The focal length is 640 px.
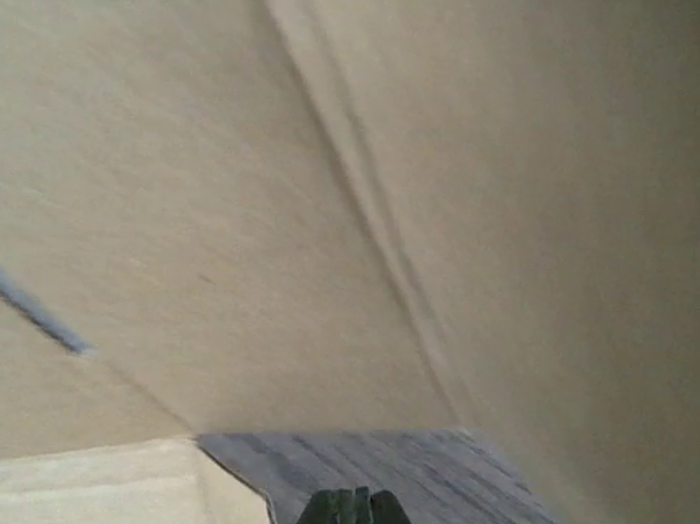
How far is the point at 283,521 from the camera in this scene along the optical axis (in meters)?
0.148

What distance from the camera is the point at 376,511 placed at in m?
0.083

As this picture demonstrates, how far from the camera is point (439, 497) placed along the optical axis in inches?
6.17

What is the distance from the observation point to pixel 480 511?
153mm

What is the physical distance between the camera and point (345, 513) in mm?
82

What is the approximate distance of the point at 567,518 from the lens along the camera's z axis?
14.7 cm

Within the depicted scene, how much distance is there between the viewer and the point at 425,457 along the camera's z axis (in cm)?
16.4
